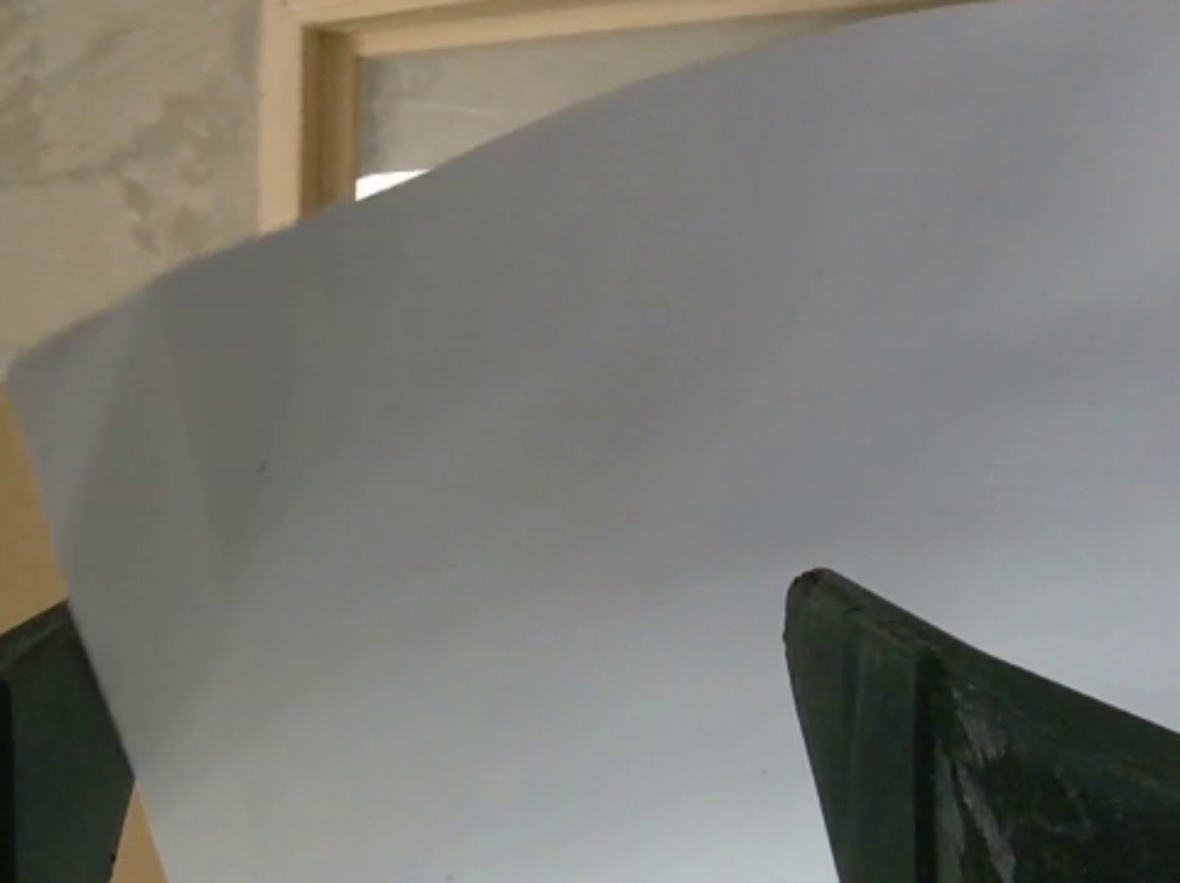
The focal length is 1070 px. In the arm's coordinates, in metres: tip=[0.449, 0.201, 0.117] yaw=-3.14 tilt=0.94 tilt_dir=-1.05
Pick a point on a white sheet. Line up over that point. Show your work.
White sheet: pixel (700, 491)
Going straight down, the gripper lands at: (723, 511)
Gap right in the picture ≈ -0.005 m
Gap up in the picture ≈ 0.004 m
Picture right, in the arm's axes = (cos(yaw), sin(yaw)) = (cos(-3.14), sin(-3.14)) = (-1.000, -0.002)
Picture up, in the arm's axes = (-sin(yaw), cos(yaw)) = (0.002, -1.000)
Move = gap right × picture right + gap up × picture up = -0.005 × (-1.000, -0.002) + 0.004 × (0.002, -1.000) = (0.005, -0.004) m
Target = tip + move = (0.449, 0.201) + (0.005, -0.004) = (0.454, 0.197) m
Distance to move = √(0.005² + (-0.004)²) = 0.006 m
Lined up before the move (within 0.02 m)? 0.006 < 0.02, so yes
